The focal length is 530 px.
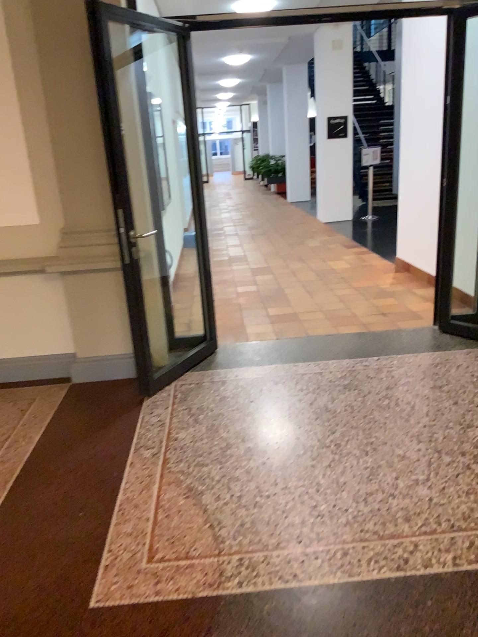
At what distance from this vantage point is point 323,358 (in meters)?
3.91

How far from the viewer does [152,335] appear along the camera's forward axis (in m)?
4.05

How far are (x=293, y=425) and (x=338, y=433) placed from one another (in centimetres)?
26

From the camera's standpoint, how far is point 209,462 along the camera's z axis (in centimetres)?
267

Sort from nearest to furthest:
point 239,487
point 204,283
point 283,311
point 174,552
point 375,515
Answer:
point 174,552 < point 375,515 < point 239,487 < point 204,283 < point 283,311

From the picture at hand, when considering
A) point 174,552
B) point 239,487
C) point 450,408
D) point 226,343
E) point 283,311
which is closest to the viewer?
point 174,552

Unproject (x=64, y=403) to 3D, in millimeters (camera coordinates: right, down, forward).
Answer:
(-1132, 599, 3465)

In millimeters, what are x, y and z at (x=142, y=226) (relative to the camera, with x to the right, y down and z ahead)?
(-662, -587, 3656)

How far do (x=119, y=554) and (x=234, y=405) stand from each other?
1323 mm

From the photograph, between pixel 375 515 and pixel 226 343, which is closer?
pixel 375 515

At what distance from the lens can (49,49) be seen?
323 centimetres

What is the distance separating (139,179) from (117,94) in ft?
1.79

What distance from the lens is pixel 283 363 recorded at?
12.7 ft

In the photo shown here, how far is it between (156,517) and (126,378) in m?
1.59

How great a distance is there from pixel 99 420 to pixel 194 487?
3.17 ft

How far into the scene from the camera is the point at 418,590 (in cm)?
184

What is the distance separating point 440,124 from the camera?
3.72 meters

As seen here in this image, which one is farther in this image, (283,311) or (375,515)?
(283,311)

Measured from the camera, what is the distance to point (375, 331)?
432 centimetres

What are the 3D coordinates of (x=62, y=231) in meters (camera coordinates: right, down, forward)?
(-1.18, -0.54, 3.57)

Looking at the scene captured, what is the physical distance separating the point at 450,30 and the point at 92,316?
3.12 meters

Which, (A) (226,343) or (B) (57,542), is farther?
(A) (226,343)

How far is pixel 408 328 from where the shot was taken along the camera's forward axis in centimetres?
431
